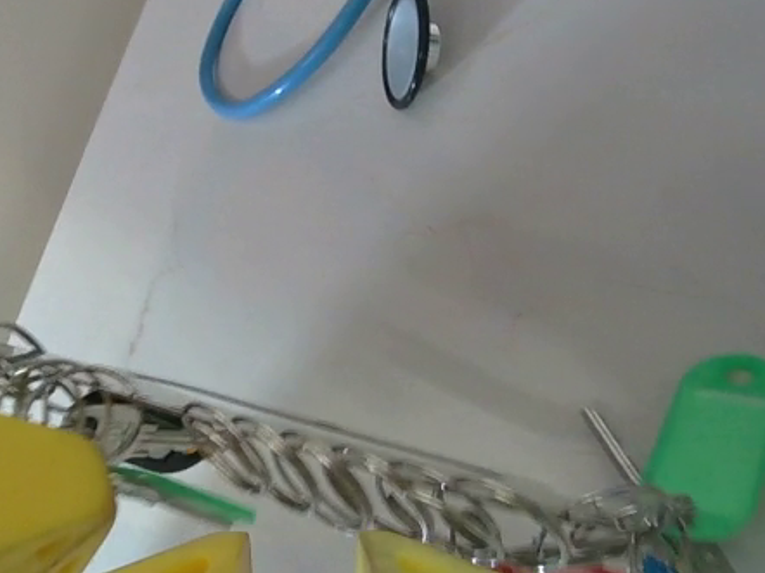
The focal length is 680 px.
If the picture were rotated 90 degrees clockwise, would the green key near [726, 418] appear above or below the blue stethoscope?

Below.

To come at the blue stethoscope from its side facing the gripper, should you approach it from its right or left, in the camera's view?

Left.

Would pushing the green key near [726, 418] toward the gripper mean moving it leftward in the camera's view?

Yes.

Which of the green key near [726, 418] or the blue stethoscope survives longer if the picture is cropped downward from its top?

The green key.

